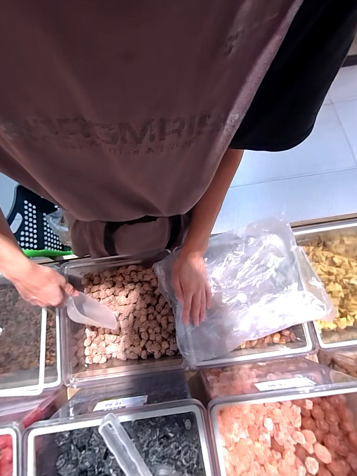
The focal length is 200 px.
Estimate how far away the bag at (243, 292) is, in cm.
48.4
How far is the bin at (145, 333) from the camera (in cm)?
57.1
